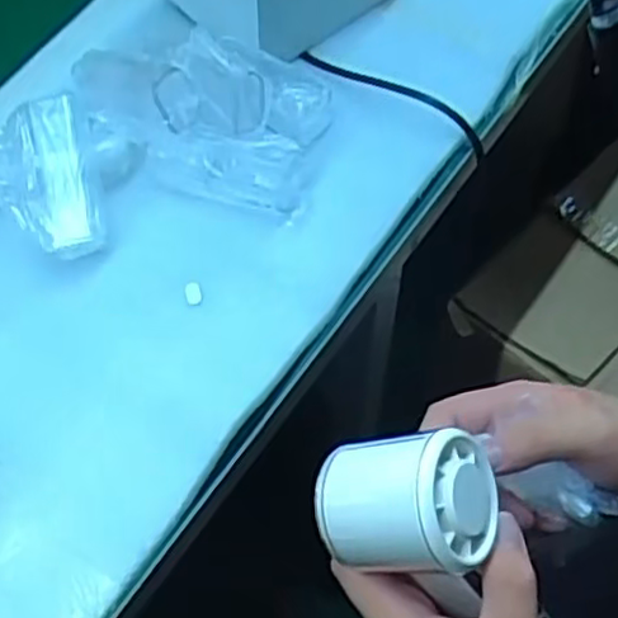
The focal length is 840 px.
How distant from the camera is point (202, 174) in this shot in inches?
22.81

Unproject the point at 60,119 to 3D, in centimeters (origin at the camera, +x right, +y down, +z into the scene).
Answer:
(-16.5, -12.4, 56.5)

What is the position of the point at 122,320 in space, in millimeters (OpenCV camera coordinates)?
(-122, 8, 541)

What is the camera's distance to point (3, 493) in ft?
1.600

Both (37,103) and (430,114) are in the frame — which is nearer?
(37,103)

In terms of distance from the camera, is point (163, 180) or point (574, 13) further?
point (574, 13)

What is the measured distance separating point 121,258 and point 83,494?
16.6 centimetres

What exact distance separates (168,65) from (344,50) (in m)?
0.182

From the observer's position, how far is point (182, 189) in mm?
591

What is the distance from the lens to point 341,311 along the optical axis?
561 mm

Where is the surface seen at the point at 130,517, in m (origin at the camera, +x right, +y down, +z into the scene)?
(-0.106, 0.123, 0.480)

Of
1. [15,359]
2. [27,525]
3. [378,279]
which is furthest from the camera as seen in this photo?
[378,279]

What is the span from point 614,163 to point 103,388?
0.826m

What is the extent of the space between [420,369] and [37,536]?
577 mm

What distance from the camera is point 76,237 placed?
54.7cm

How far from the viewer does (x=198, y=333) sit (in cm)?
54.4

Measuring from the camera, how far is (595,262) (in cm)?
104.2

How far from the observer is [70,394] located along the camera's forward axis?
51.4 centimetres

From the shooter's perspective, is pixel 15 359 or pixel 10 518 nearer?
pixel 10 518

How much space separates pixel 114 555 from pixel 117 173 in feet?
0.898

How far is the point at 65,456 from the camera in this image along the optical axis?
0.498m

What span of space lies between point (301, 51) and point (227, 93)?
107 mm

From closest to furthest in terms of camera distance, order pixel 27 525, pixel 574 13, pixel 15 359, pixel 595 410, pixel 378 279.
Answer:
pixel 595 410 → pixel 27 525 → pixel 15 359 → pixel 378 279 → pixel 574 13
